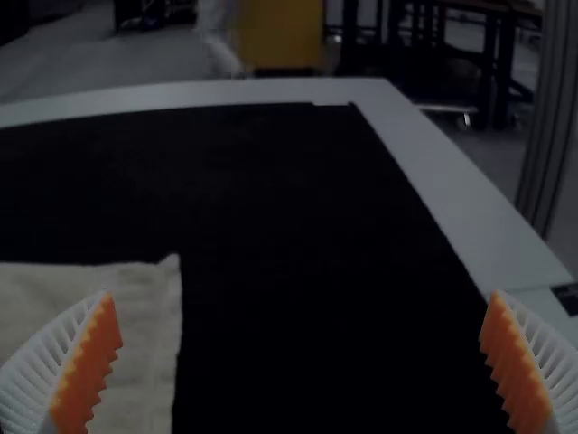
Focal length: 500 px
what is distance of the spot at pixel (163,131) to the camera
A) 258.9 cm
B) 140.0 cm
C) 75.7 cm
C
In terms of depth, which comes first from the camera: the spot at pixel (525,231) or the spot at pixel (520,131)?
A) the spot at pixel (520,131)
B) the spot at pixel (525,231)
B
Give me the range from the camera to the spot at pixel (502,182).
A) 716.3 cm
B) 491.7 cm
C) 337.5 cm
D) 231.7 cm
D
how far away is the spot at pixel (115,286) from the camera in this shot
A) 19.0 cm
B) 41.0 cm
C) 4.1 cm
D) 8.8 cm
B
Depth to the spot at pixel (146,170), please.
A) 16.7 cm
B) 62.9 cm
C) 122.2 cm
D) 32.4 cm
B
